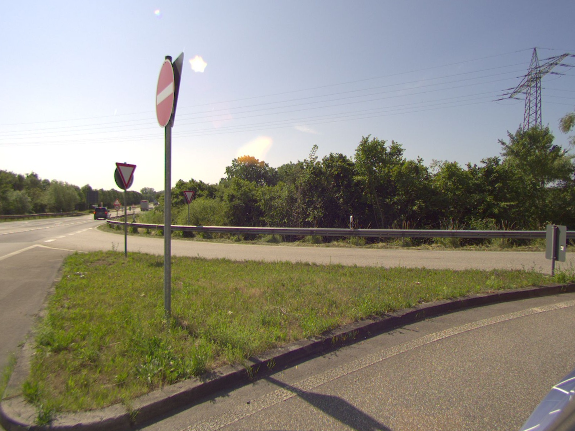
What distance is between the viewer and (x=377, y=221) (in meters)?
25.3

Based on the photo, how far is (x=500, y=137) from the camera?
2732cm

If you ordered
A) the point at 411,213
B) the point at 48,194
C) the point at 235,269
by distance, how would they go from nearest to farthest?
the point at 235,269 < the point at 411,213 < the point at 48,194

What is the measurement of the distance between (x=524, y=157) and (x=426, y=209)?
34.3 ft

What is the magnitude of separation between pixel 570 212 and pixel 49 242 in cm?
3294

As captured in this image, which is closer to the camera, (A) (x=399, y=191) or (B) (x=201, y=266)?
(B) (x=201, y=266)

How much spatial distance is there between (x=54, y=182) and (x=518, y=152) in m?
80.1

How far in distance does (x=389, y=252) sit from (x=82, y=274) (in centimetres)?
1008

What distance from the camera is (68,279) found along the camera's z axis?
675 cm

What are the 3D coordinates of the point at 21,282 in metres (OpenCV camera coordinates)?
(-5.40, 1.31, 7.10)

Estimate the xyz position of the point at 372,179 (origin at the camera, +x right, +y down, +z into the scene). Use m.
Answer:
(5.13, -2.12, 21.79)

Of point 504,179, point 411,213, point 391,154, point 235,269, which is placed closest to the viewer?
point 235,269

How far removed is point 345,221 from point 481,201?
8305 mm

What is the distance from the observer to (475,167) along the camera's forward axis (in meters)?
24.5

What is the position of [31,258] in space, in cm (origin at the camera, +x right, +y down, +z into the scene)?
(-793, 128, 1083)

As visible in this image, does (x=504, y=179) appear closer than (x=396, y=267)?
No

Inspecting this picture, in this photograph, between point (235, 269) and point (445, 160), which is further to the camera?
point (445, 160)

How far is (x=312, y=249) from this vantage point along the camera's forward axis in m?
14.3

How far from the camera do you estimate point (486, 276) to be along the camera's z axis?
7.65 meters

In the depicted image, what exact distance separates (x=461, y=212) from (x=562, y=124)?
840 inches

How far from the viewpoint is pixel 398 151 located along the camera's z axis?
21.2m

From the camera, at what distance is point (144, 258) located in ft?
33.6

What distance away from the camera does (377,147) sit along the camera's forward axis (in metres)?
21.3
